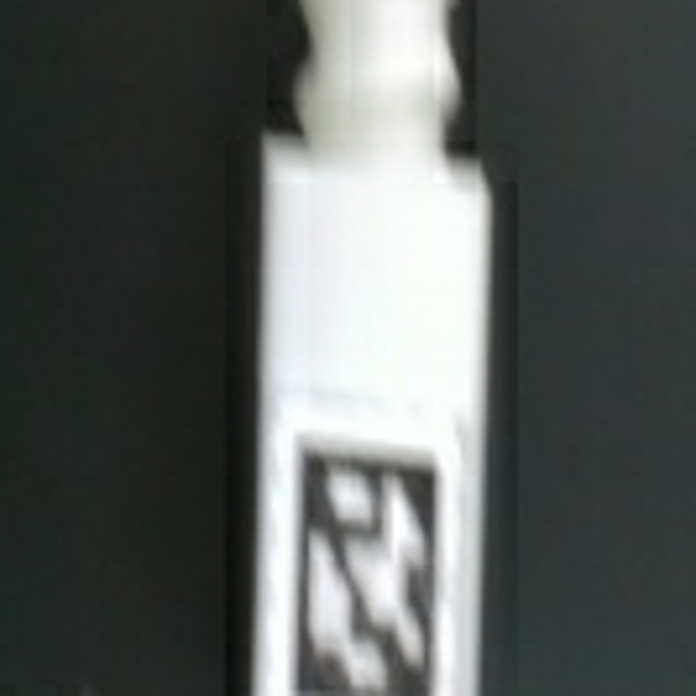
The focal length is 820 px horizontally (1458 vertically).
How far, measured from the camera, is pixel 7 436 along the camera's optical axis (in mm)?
145

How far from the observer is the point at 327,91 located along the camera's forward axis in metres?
0.120

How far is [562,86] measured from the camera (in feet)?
0.466

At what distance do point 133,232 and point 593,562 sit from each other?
86 millimetres

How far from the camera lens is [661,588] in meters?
0.143

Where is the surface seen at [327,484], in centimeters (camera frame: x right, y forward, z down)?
(-0.3, 11.3, 1.0)

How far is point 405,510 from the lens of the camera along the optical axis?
11.3 centimetres

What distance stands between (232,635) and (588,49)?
3.32 inches

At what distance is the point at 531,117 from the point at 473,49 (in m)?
0.012

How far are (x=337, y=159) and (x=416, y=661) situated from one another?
0.132 feet

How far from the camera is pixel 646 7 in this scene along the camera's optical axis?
0.141 m

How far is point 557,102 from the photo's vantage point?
14.2cm

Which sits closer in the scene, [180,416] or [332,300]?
[332,300]

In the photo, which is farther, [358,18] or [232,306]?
[232,306]

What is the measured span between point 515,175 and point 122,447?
0.073 m

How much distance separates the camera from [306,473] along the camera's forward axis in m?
0.114

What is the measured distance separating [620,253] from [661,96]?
0.017 metres

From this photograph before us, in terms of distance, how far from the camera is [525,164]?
5.61 inches

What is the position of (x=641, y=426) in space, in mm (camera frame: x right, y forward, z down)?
(52, 143, 8)

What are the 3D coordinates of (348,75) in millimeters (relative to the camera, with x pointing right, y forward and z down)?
(0, 118, -22)

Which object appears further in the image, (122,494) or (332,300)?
(122,494)
